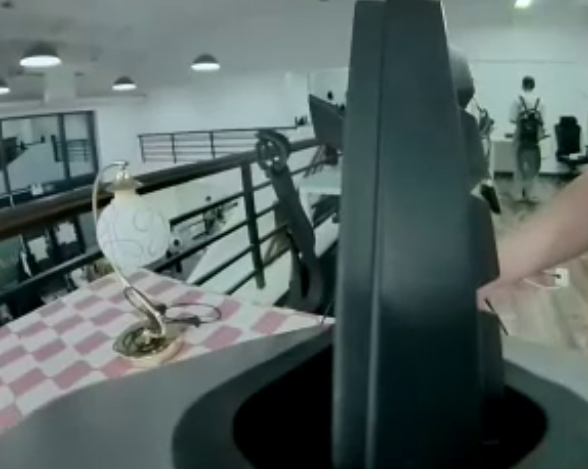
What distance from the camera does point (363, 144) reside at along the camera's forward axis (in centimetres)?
7.1

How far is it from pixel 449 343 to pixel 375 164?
4.3 cm

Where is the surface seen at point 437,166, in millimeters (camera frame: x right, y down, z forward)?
(33, -15, 66)

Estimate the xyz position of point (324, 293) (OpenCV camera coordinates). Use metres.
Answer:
(0.124, 0.254, 1.343)

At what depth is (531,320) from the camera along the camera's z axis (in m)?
1.595

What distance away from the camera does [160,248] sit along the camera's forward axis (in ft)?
2.027

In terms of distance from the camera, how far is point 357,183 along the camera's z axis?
2.76 inches

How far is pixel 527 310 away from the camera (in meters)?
1.680

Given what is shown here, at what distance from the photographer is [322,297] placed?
1.338 metres

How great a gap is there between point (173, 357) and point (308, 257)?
73.8 cm

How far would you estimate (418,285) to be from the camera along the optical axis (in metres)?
0.062

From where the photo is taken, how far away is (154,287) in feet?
3.212

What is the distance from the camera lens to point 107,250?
1.889 ft

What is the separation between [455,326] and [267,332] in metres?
0.712

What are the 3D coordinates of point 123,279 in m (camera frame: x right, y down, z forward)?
(-0.372, 0.107, 0.693)
